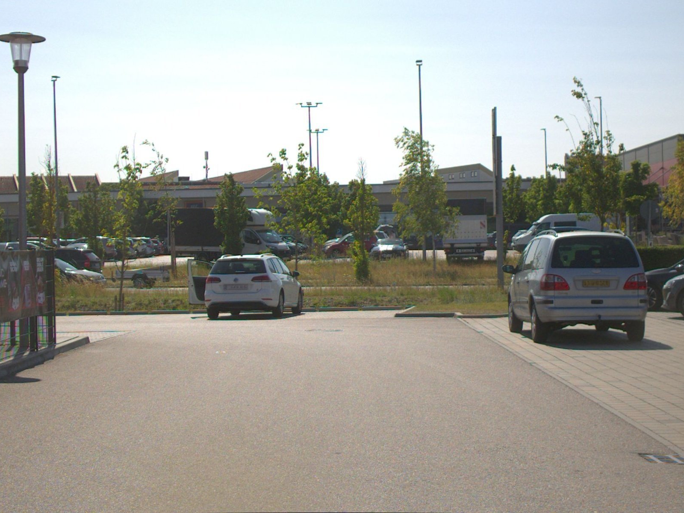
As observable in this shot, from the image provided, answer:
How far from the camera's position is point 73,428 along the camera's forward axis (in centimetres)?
1160

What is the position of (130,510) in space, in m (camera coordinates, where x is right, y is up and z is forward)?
(-1.19, -1.42, 8.20)

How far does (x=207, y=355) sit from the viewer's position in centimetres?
1911

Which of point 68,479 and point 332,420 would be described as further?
point 332,420

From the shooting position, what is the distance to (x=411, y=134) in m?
71.0

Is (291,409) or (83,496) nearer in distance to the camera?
(83,496)

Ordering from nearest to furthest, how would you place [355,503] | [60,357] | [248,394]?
[355,503], [248,394], [60,357]

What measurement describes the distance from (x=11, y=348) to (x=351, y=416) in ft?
16.5

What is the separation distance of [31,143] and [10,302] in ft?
11.3

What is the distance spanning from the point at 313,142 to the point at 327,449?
3153 centimetres

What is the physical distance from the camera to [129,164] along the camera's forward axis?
142ft

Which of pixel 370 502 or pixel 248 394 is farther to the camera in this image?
pixel 248 394

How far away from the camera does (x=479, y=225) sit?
76.6 metres

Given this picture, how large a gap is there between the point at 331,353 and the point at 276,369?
2.83 meters

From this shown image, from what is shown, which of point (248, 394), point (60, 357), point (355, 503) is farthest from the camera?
point (60, 357)

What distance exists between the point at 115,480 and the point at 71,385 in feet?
19.6

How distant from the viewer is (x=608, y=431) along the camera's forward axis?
12097 mm

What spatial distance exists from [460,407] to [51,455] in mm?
4650

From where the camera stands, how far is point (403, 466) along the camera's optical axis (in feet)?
32.8

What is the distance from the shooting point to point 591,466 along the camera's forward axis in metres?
10.2

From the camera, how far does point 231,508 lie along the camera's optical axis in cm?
828

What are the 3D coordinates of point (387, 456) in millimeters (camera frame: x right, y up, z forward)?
(325, -1408, 10397)

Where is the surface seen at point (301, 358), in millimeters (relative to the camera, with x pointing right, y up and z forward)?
(-535, -1316, 19153)
